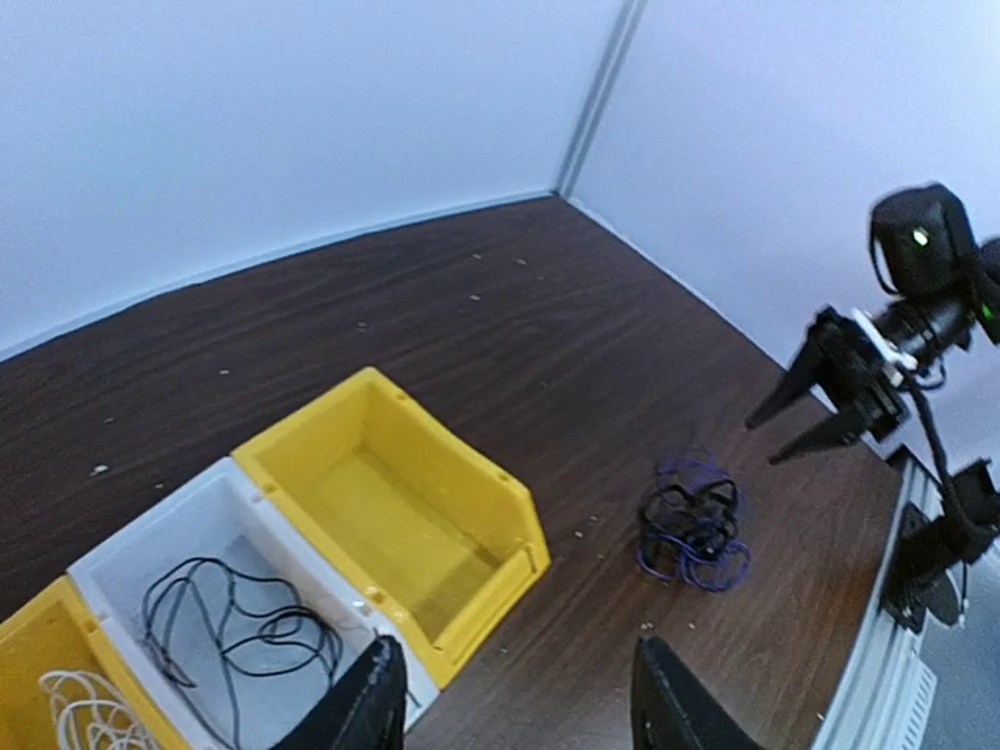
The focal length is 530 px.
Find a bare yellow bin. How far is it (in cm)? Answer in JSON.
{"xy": [422, 522], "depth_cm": 37.3}
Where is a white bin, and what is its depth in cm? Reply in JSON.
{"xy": [216, 516], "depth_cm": 28.4}
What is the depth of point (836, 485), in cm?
54.3
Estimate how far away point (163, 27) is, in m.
0.297
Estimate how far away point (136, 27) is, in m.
0.280
